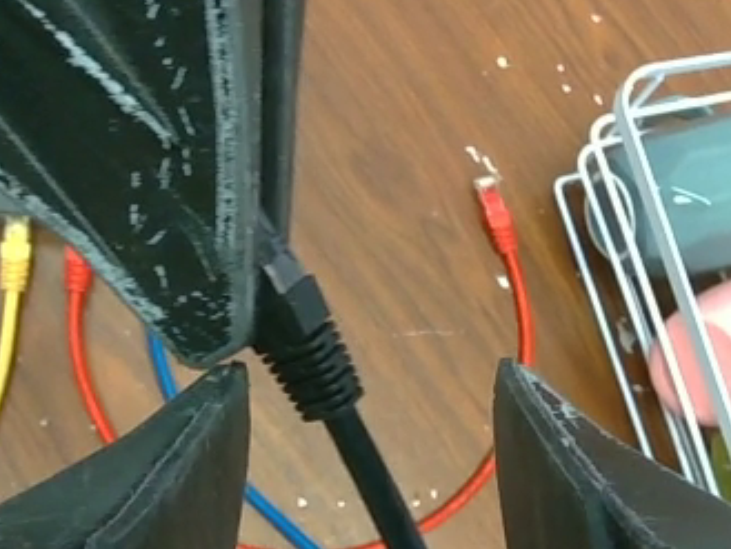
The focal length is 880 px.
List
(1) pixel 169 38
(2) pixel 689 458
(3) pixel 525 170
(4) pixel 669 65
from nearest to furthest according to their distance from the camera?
(1) pixel 169 38
(4) pixel 669 65
(2) pixel 689 458
(3) pixel 525 170

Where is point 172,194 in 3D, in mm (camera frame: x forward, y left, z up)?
(127, 28, 12)

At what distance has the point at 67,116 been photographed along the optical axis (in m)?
0.124

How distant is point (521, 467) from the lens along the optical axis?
117mm

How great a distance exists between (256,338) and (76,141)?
1.59 inches

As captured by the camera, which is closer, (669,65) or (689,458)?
(669,65)

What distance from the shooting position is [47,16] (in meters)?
0.117

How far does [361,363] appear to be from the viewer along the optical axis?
451mm

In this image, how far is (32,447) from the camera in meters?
0.404

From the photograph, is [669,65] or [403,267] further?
[403,267]

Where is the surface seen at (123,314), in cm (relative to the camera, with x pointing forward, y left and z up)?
(42.8, 11.8, -1.9)

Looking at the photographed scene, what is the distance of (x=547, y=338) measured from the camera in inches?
18.91

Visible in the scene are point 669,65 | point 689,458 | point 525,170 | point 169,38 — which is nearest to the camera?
point 169,38

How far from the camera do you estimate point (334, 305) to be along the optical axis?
0.455 meters

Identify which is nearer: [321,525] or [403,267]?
[321,525]

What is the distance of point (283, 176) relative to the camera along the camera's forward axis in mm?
138

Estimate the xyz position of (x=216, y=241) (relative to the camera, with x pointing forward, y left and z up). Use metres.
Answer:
(0.128, 0.022, 0.005)

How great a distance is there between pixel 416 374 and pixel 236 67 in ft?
1.159

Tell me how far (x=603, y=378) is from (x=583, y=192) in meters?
0.108

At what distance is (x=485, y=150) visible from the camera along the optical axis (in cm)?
49.9

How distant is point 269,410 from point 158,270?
1.018 ft

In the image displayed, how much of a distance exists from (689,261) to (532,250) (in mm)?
91

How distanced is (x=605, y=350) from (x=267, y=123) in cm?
39.1
